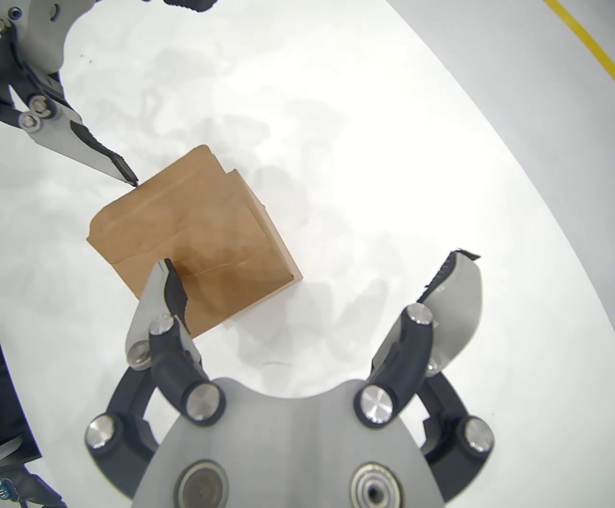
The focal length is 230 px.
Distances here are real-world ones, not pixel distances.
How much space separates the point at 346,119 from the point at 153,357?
251 millimetres

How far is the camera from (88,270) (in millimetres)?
246

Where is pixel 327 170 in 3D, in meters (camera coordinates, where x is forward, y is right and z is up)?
(0.230, 0.032, 0.075)

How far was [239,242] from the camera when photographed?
13.9 cm

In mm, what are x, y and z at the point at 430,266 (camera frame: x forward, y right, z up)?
(209, 125, -19)

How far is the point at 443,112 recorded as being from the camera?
0.735ft

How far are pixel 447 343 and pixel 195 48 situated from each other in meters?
0.368

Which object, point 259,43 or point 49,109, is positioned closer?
point 49,109

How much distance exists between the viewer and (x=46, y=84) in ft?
0.361

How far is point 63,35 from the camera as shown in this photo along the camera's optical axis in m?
0.108

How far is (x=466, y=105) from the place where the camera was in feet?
0.728

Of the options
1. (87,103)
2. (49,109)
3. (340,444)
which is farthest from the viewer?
(87,103)

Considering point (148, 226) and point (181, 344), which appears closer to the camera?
point (181, 344)

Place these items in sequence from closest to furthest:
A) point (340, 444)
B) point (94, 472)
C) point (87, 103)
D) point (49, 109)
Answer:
1. point (340, 444)
2. point (49, 109)
3. point (94, 472)
4. point (87, 103)

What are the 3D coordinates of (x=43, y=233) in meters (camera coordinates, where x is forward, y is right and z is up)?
(0.258, -0.292, 0.014)

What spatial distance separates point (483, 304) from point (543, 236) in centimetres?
8.9

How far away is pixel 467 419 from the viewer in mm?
62

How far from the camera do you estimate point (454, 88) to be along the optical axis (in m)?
0.225

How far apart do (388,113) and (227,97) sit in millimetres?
175

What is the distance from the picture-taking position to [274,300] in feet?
0.724

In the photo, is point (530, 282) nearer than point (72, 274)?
Yes

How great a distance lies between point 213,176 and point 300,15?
26.7 centimetres

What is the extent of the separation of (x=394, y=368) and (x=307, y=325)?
15.7 centimetres
